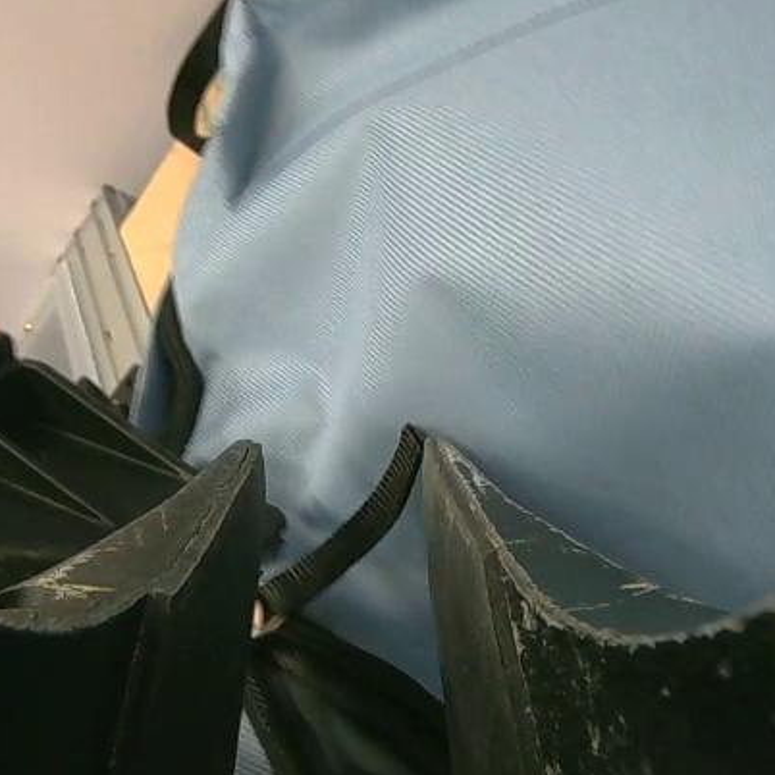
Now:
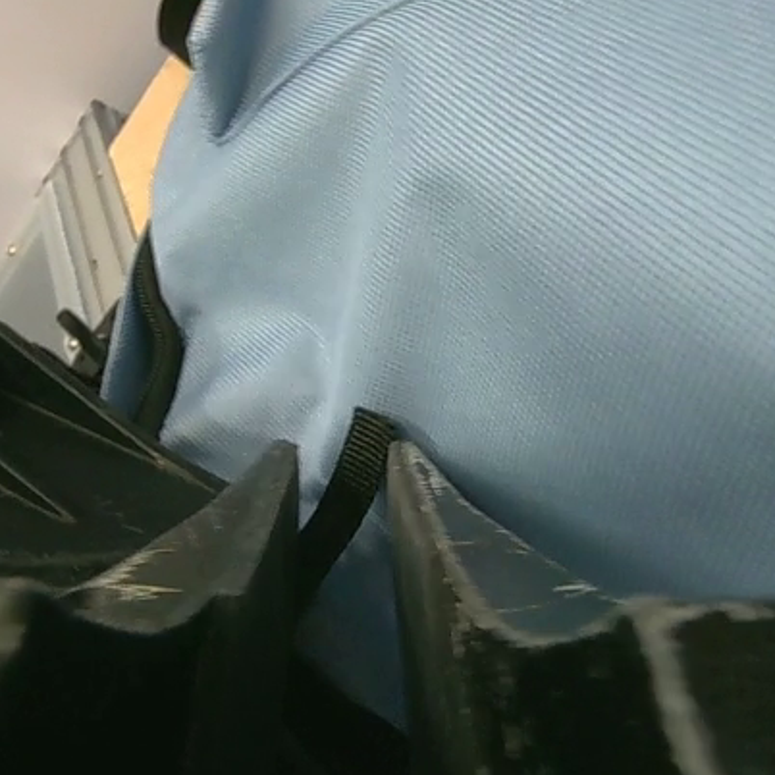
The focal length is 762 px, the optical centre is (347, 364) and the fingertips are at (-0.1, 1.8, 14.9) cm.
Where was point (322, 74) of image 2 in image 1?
[324, 149]
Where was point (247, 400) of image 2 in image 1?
[260, 428]
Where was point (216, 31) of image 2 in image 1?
[232, 115]
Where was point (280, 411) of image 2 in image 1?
[288, 436]
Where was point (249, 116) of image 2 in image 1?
[261, 185]
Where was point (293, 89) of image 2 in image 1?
[300, 162]
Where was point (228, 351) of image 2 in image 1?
[243, 389]
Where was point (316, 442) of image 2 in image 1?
[320, 461]
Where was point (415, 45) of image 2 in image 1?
[402, 124]
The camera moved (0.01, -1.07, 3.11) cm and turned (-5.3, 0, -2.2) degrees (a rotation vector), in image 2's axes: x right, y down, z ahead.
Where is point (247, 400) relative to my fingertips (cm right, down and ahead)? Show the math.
Match in image 1: (260, 428)
Lens distortion: small
Without the rotation = (260, 428) rotated by (5.3, 0, 2.2) degrees = (259, 354)
Disparity in y = 354 − 400 = -46 px
Pixels from centre = 354 − 364 = -10 px
Depth = (focal length × move down − pixels from centre × move ahead) / disparity = (762 × (-1.07) − (-10) × 3.11) / (-46) = (-815.34 − (-31.1)) / (-46) = -784.24 / (-46) = 17.0 cm
Right of the camera = (x − centre x) × depth / focal length = (247 − 347) × 17.0 / 762 = -2.2 cm
Down from the camera = (y − centre y) × depth / focal length = (400 − 364) × 17.0 / 762 = 0.8 cm
Offset = (right, down, depth) − fingertips = (-2.2, 0.8, 17.0) − (-0.1, 1.8, 14.9) = (-2.1, -1.0, 2.1) cm
Between the fingers? no
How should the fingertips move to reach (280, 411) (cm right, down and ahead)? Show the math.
Match in image 1: (288, 436)
Lens distortion: small
Without the rotation = (288, 436) rotated by (5.3, 0, 2.2) degrees = (287, 363)
Disparity in y = 363 − 411 = -48 px
Pixels from centre = 363 − 364 = -1 px
Depth = (focal length × move down − pixels from centre × move ahead) / disparity = (762 × (-1.07) − (-1) × 3.11) / (-48) = (-815.34 − (-3.11)) / (-48) = -812.23 / (-48) = 16.9 cm
Right of the camera = (x − centre x) × depth / focal length = (280 − 347) × 16.9 / 762 = -1.5 cm
Down from the camera = (y − centre y) × depth / focal length = (411 − 364) × 16.9 / 762 = 1.0 cm
Offset = (right, down, depth) − fingertips = (-1.5, 1.0, 16.9) − (-0.1, 1.8, 14.9) = (-1.4, -0.8, 2.0) cm
Between the fingers? no
